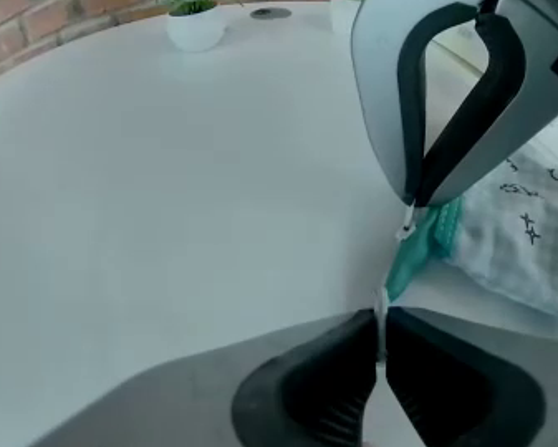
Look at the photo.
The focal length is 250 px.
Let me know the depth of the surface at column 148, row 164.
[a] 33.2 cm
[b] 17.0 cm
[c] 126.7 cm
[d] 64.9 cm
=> b
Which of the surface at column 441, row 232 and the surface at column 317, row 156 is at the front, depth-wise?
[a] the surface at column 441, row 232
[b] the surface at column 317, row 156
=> a
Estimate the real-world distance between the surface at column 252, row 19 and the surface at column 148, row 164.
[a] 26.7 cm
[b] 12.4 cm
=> a
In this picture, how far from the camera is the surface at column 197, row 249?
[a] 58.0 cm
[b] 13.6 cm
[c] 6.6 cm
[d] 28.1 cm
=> b
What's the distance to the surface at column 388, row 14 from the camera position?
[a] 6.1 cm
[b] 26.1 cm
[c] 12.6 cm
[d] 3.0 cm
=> a
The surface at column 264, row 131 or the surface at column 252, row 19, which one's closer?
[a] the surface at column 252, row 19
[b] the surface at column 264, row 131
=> b
